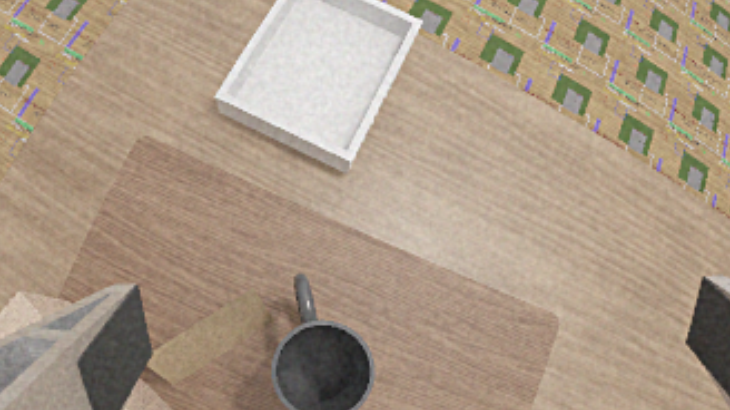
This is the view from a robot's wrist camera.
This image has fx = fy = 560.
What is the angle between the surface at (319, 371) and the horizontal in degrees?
0
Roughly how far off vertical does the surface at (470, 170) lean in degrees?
90
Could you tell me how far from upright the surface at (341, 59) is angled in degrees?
90
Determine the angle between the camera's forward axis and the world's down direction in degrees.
16
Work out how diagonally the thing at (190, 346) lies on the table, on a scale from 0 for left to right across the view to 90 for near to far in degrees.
34
